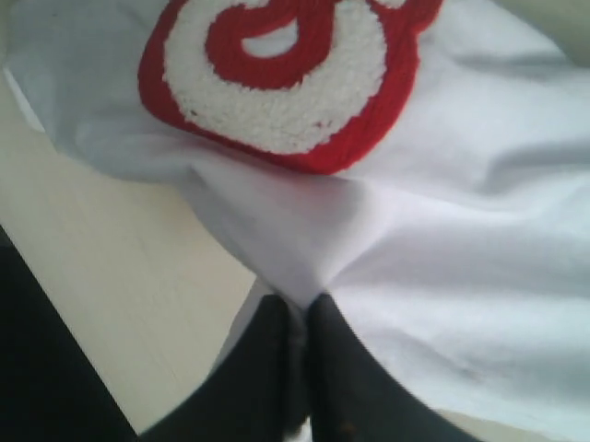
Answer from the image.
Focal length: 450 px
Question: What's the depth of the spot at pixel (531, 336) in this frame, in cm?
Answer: 20.6 cm

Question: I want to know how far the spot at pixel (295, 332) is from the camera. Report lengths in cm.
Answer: 9.9 cm

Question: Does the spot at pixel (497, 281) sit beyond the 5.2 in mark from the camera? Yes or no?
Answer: yes

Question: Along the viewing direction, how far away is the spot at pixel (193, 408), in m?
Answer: 0.069 m

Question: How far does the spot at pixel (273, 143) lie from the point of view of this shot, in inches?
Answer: 7.4 in

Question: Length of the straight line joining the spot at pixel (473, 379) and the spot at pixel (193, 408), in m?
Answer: 0.175 m

